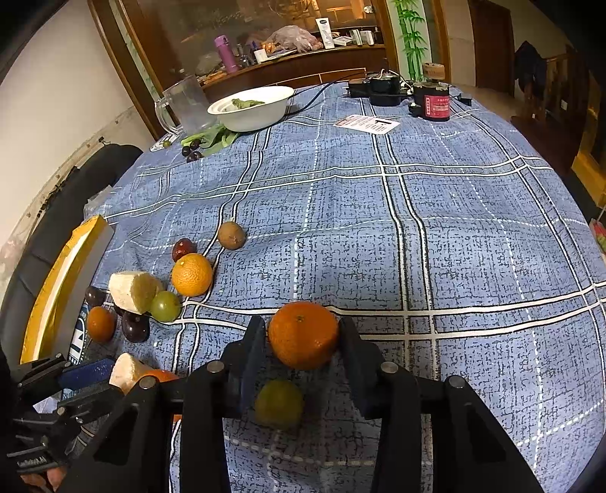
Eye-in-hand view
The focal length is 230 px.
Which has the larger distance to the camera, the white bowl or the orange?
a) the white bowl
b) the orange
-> a
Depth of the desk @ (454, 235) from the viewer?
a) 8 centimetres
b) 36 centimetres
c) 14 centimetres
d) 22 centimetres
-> c
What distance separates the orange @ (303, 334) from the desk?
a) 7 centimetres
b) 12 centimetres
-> b
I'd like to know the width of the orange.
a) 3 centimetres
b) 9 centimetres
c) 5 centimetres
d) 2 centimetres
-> a
